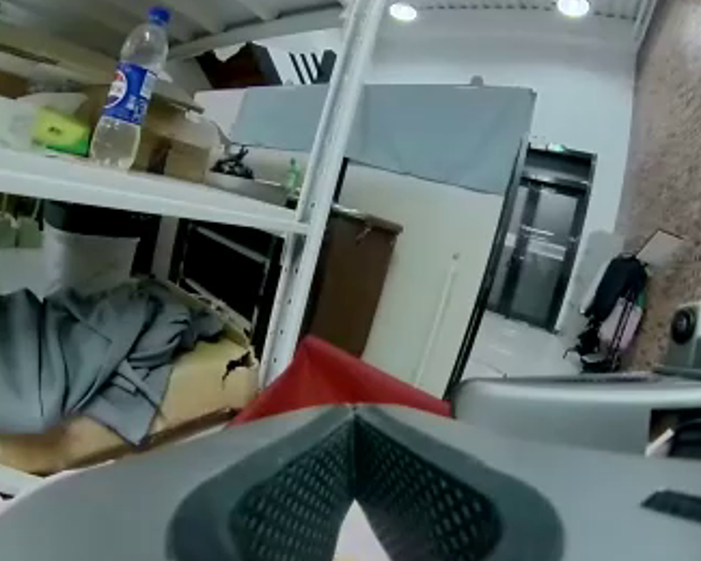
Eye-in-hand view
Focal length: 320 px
> depth of the spot at (93, 268)
(in m) A rough figure will do. Digits only.
0.7
> For the log: distance between the spot at (93, 268) and the spot at (602, 100) (m)? A rough figure will do. Digits only.
7.4
> Who is nearer to the camera, the spot at (277, 162) or the spot at (531, 197)?
spot at (277, 162)
> Based on this photo, what's the distance between the spot at (531, 197) and the spot at (177, 244) (m)? A rough figure will do. Digits only.
6.1
> Compare the depth of the spot at (177, 244) and the spot at (602, 100); which is closer to the camera?
spot at (177, 244)
> I'd like to know the distance between the spot at (277, 162) and the spot at (520, 61). (in m) A rough figure will do. Digits only.
6.1
> Taking 2 meters as the threshold, is the spot at (602, 337) beyond it from the camera?
yes
